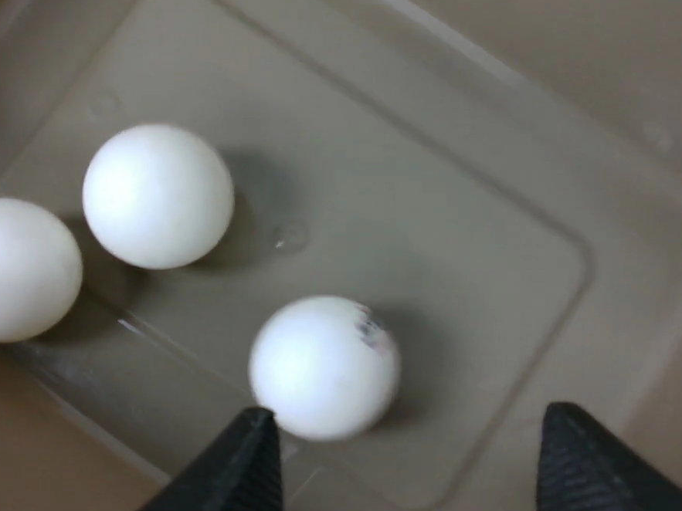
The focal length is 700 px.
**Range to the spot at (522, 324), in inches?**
8.9 in.

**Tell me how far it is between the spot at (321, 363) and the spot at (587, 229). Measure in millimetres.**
107 mm.

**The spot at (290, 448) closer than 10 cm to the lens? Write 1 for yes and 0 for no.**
0

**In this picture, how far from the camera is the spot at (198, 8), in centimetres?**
24.4 cm.

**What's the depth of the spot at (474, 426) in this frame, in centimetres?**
22.1 cm.

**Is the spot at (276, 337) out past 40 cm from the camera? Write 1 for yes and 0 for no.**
0

